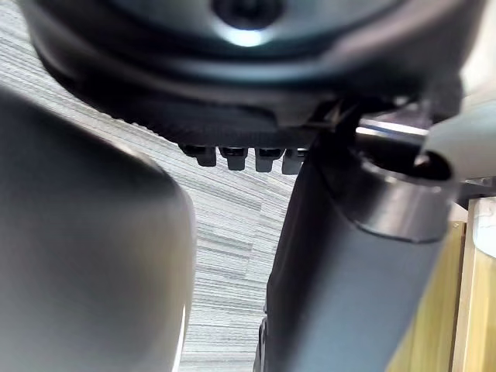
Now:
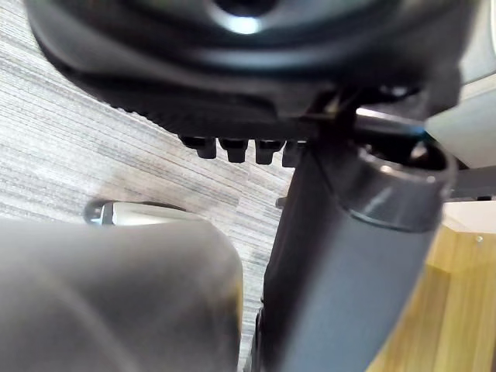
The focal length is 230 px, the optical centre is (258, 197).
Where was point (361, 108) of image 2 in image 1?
moved
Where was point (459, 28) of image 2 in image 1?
on the gripper
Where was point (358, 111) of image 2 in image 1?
moved
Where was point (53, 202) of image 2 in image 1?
hidden
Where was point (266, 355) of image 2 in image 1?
on the gripper
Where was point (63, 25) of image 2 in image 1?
on the gripper
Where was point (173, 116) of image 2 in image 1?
on the gripper
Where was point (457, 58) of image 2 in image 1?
on the gripper
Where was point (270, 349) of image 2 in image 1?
on the gripper
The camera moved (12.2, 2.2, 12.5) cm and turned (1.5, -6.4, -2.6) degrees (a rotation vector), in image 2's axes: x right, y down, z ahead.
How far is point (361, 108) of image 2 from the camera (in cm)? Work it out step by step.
Same point in image 1: it moved, so can't triangulate
Depth by eye ≈ 4.8 cm
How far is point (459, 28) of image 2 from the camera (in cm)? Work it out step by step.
Same point in image 1: it moves with the camera, so can't triangulate
Depth by eye ≈ 3.8 cm
